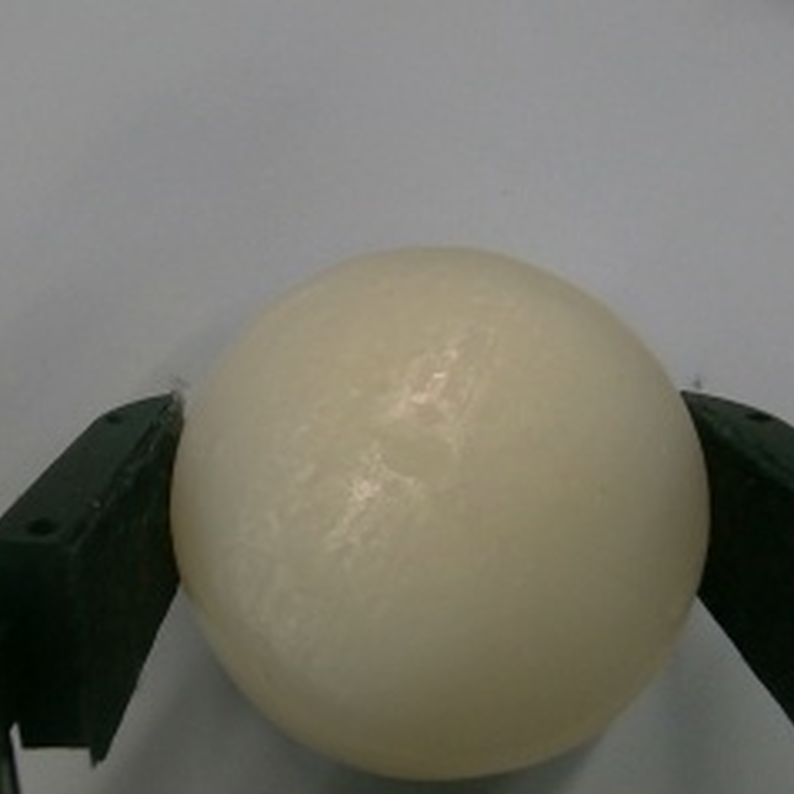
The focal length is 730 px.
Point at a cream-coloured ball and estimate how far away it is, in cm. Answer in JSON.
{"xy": [438, 492], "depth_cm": 7.3}
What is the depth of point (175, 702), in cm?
10.8
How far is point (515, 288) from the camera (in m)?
0.082
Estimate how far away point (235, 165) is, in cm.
14.4
